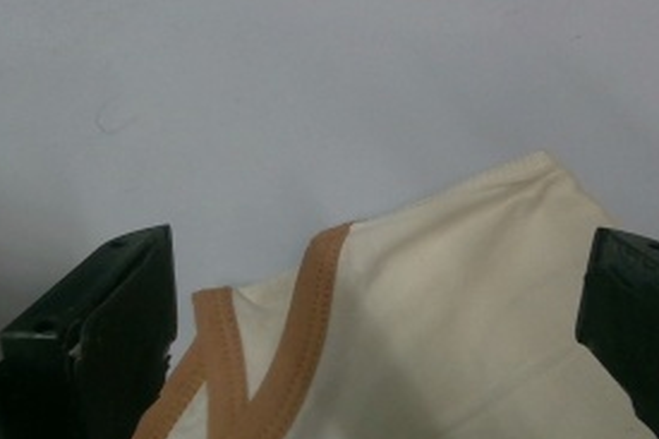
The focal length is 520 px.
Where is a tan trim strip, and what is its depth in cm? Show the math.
Position in the image: (212, 301)
Edge pixels: (214, 291), (229, 427)
Apparent size = √((229 − 214)² + (427 − 291)²) = 137 px
Real size ≈ 4.0 cm
Distance = focal length × real size / apparent size = 520 × 4.0 / 137 = 15.2 cm
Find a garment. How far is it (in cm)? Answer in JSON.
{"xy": [387, 389], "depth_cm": 14.2}
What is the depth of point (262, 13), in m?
0.229
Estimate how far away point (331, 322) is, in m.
0.154
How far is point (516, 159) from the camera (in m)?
0.170
